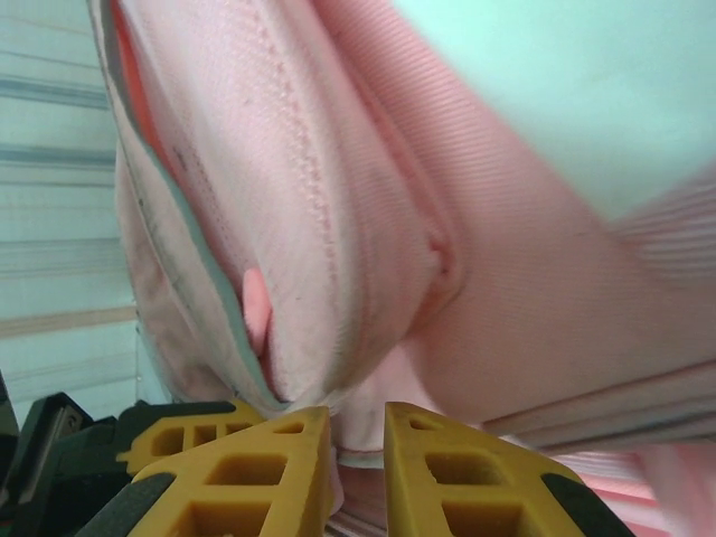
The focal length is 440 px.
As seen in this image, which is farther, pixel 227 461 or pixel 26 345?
pixel 26 345

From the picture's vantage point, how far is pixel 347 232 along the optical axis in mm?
86

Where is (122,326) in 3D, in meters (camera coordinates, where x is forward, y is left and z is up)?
(0.648, 0.345, -0.089)

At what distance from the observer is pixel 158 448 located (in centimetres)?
14.8

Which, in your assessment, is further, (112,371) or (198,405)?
(112,371)

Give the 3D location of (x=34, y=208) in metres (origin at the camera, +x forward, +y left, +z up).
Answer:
(0.511, 0.376, 0.067)

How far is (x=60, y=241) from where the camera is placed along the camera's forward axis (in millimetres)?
545

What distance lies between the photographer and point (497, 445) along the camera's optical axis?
72 mm

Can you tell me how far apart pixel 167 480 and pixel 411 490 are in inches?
1.36

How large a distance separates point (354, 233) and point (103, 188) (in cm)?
55.8

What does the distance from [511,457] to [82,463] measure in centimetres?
13.8

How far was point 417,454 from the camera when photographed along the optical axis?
6.9cm

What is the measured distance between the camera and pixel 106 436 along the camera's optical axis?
149 millimetres

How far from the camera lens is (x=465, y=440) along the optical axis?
74 mm

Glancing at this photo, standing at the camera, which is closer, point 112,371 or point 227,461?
point 227,461

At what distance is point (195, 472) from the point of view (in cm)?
6.4

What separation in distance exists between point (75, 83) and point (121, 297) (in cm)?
28.8
